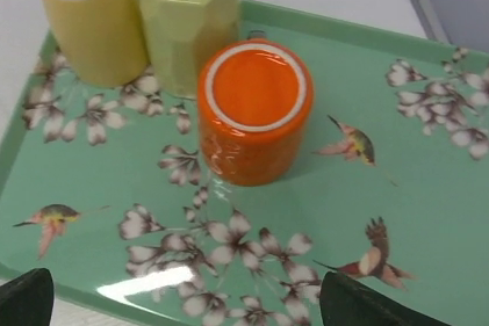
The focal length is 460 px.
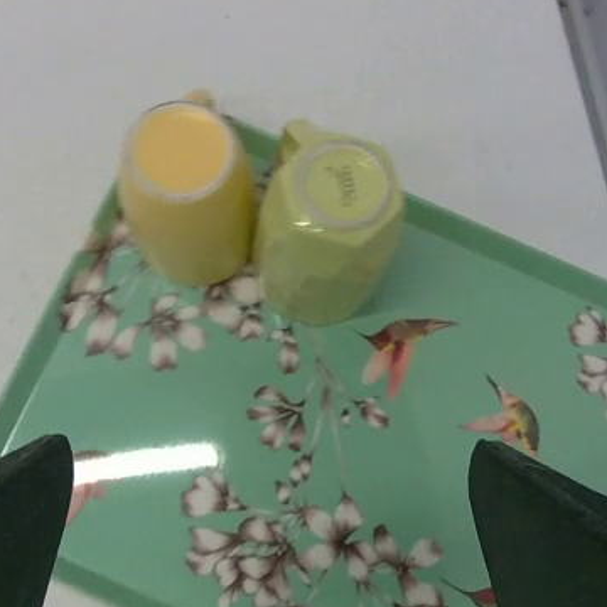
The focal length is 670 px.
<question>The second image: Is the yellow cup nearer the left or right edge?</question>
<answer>Left.</answer>
